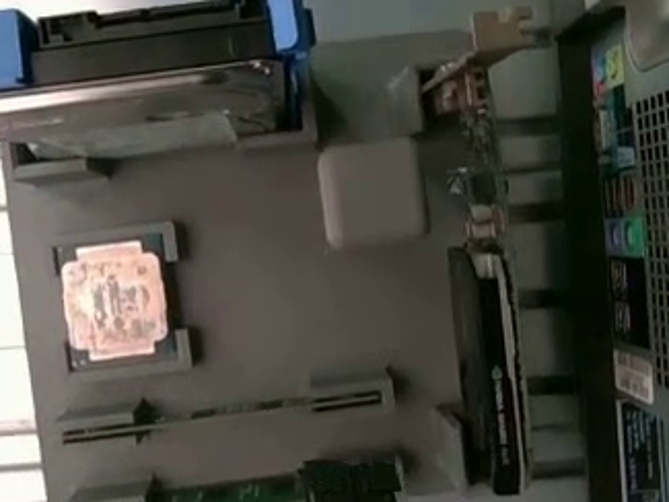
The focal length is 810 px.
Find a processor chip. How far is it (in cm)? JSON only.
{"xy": [116, 307], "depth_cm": 34.8}
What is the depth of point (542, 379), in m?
0.373
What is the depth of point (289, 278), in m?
0.362
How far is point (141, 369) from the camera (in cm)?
35.1
